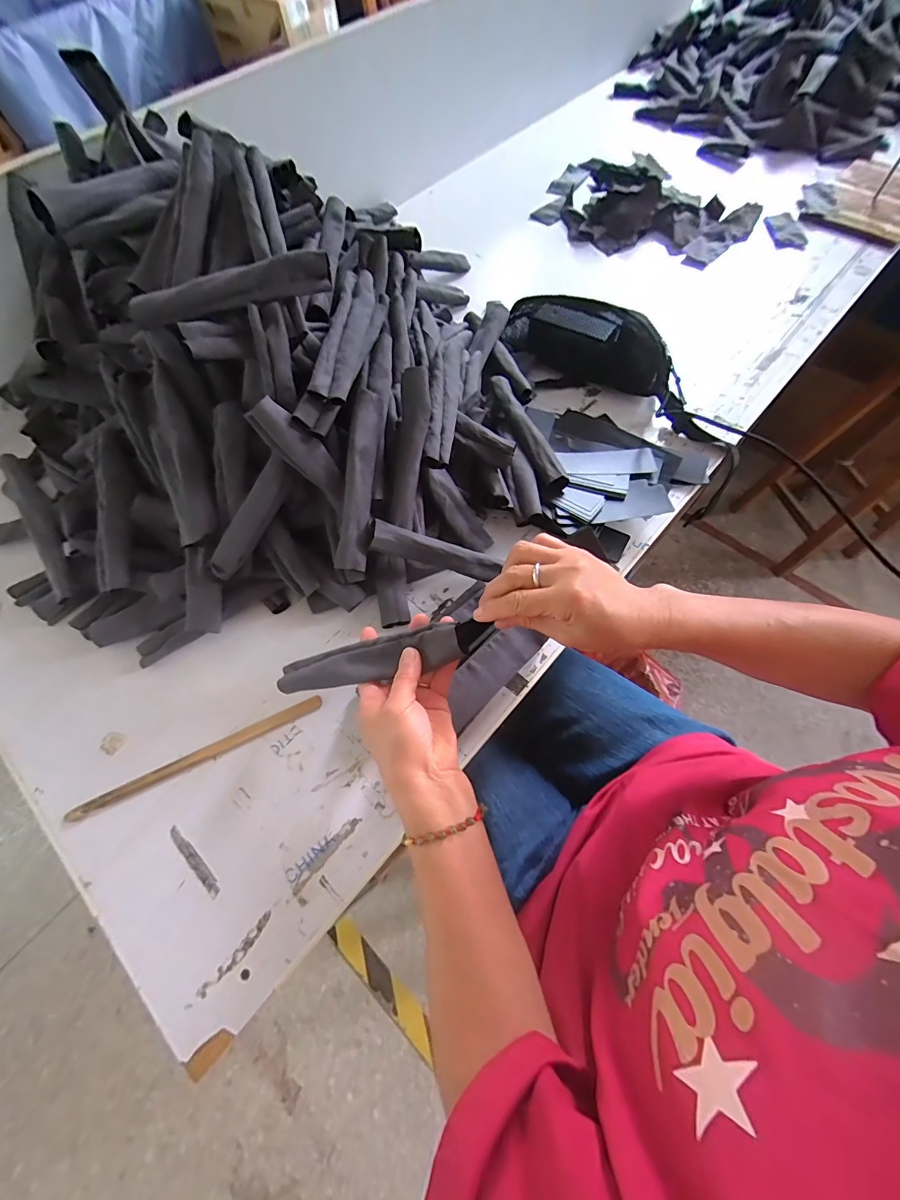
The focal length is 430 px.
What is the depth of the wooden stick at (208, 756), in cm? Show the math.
Edges: (63, 821), (322, 701)
Physical size ≈ 30.5 cm
Size in pixels = √((322 − 63)² + (821 − 701)²) = 285 px
Depth = focal length × physical size / size in pixels = 430 × 30.5 / 285 = 46.0 cm
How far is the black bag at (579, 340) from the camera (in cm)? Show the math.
Edges: (506, 326), (672, 363)
Physical size ≈ 26.0 cm
Size in pixels = √((672 − 506)² + (363 − 326)²) = 170 px
Depth = focal length × physical size / size in pixels = 430 × 26.0 / 170 = 65.8 cm
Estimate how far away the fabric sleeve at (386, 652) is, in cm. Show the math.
Edges: (276, 685), (494, 631)
Physical size ≈ 20.5 cm
Size in pixels = √((494 − 276)² + (685 − 631)²) = 225 px
Depth = focal length × physical size / size in pixels = 430 × 20.5 / 225 = 39.2 cm
